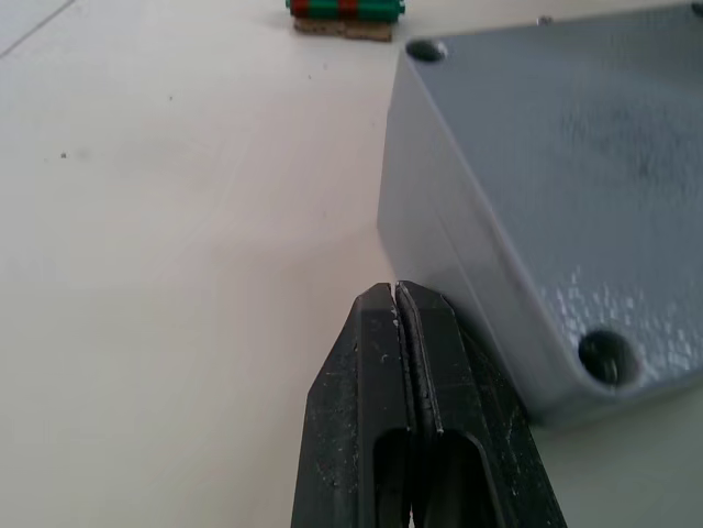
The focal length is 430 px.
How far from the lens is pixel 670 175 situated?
0.244 ft

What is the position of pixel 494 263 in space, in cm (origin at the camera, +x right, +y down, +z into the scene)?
(2.2, 0.0, 6.6)

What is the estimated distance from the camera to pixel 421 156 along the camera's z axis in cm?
8.3

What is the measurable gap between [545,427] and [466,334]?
18 millimetres

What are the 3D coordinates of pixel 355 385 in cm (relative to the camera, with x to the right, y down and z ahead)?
(0.0, 1.8, 6.4)

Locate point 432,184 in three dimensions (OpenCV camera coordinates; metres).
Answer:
(0.015, -0.015, 0.081)

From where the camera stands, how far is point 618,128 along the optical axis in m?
0.078

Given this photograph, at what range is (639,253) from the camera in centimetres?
6.5

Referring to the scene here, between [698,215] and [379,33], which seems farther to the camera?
[379,33]

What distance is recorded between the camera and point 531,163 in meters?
0.070

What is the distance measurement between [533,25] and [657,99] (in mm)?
29

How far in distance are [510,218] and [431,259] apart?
0.022 meters

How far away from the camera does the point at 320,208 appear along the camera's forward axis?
0.131m

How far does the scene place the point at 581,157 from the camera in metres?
0.073

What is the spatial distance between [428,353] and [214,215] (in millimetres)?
87

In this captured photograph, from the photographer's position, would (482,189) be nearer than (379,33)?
Yes

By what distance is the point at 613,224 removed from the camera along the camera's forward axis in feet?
0.220

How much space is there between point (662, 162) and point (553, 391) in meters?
0.047

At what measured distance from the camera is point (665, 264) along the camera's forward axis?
6.4cm
